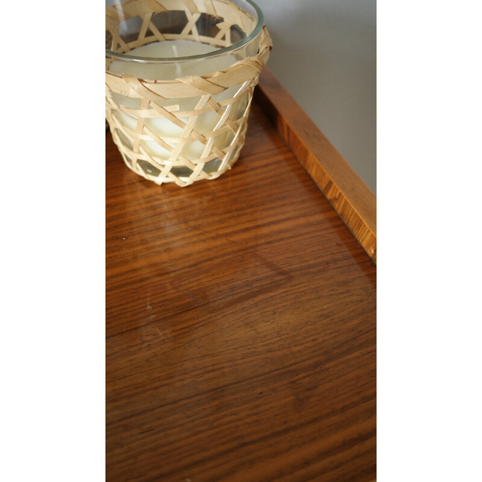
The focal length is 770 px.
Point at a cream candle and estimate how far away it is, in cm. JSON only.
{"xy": [178, 103], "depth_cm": 35.5}
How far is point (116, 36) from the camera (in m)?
0.399
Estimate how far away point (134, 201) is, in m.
0.389
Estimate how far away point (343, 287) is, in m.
0.351
